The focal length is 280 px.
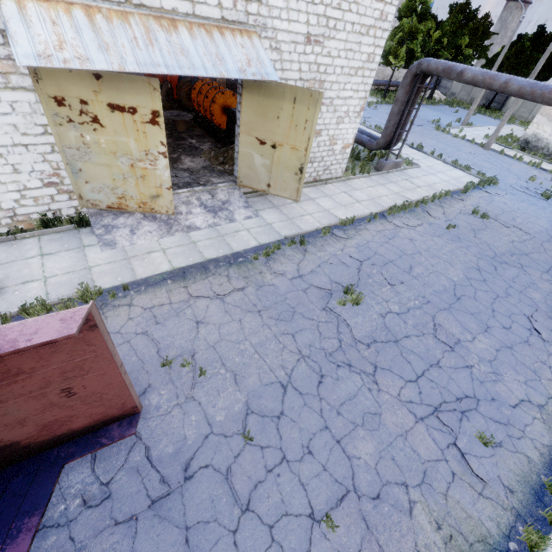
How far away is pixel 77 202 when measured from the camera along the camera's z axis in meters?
8.73

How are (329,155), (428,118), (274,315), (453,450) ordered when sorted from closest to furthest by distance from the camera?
1. (453,450)
2. (274,315)
3. (329,155)
4. (428,118)

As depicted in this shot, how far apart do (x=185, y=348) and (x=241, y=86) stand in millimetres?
8625

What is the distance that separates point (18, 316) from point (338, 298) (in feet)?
25.4

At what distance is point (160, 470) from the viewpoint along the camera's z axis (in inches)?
181

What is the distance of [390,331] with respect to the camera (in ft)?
24.8

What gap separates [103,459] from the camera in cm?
461

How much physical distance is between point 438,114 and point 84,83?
39.0 meters

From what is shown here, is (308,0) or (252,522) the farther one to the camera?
(308,0)

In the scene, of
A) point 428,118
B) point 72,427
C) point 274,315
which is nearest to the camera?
point 72,427

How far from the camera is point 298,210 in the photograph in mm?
11617

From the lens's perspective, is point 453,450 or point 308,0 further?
point 308,0

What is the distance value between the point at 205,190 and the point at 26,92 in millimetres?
5474

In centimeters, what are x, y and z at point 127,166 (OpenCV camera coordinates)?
(-438, -324, 812)

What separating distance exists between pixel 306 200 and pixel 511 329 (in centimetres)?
860

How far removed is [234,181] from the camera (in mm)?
11742

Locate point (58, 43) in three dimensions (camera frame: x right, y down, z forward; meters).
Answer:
(-4.48, -4.78, 5.68)

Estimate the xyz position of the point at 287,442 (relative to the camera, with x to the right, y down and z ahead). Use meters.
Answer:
(0.22, 3.15, 5.21)

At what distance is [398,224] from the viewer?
1188 centimetres

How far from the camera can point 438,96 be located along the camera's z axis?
42.4 m

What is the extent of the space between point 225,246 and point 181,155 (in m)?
6.79

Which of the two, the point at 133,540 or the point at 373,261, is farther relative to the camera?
the point at 373,261

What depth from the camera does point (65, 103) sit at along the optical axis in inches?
275
